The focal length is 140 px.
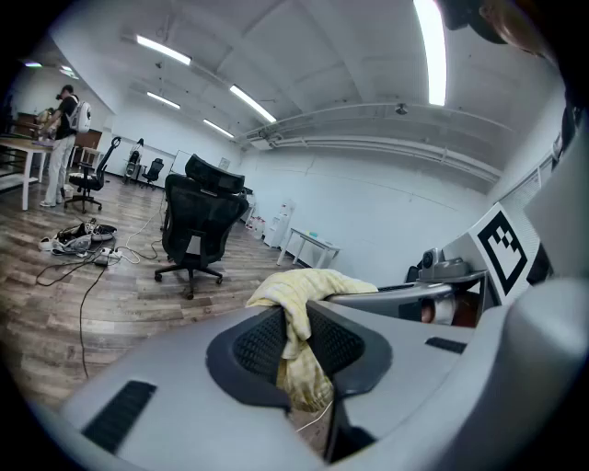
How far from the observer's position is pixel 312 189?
3.23 meters

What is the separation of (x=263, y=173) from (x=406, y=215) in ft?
14.09

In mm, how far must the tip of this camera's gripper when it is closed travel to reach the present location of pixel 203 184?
786

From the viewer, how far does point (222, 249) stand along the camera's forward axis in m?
1.05

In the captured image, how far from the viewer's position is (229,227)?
941 mm

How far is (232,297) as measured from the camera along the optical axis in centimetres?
119.9

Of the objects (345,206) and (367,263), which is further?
(345,206)

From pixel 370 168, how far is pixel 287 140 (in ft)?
7.33

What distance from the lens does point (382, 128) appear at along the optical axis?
2161mm

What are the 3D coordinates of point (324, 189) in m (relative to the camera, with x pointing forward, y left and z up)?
(3.044, -0.704, 1.038)

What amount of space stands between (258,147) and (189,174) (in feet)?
15.82

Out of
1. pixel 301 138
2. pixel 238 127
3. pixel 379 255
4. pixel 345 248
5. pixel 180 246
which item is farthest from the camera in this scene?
pixel 238 127

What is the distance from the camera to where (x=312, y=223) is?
307.9 cm

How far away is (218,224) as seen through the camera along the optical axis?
2.885 feet

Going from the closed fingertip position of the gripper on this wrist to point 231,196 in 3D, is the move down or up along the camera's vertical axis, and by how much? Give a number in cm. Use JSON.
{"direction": "up", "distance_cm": 27.6}

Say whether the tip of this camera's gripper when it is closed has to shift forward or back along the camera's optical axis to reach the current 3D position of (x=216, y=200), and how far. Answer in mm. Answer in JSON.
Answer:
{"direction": "forward", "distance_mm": 635}

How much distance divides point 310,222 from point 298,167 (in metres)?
1.67

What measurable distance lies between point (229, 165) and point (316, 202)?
471.6cm

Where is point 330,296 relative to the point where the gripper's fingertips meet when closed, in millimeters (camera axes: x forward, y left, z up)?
(5, -25, -2)

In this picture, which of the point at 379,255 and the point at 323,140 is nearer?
the point at 379,255

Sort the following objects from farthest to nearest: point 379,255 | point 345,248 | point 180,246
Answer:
point 345,248, point 379,255, point 180,246

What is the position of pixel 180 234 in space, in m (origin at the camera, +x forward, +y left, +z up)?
(0.827, 0.796, 0.002)

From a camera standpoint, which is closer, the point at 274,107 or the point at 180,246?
the point at 180,246

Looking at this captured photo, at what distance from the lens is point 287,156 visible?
156.85 inches

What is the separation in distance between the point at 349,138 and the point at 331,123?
4.096ft

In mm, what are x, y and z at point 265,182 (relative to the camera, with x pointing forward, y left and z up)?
(4358, 917, 1706)

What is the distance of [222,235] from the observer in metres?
0.97
